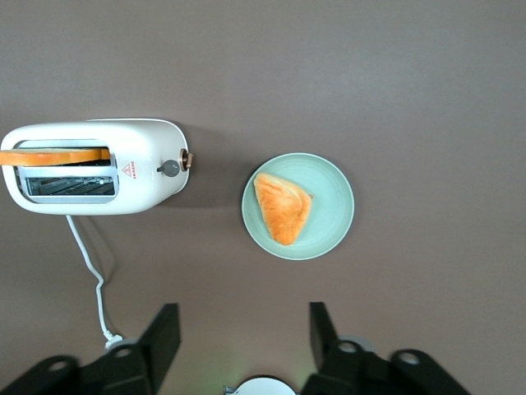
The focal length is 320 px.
1. How much should the hand move in the plane at right angles to the fingers to point right at the green plate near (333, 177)?
Options: left 125 millimeters, up 38 millimeters | left 125 millimeters, down 38 millimeters | right 125 millimeters, up 38 millimeters | right 125 millimeters, down 38 millimeters
right 125 millimeters, up 38 millimeters
2. Robot self-check: advance 200 millimeters in gripper direction; still short of the green plate?
Options: Yes | No
Yes
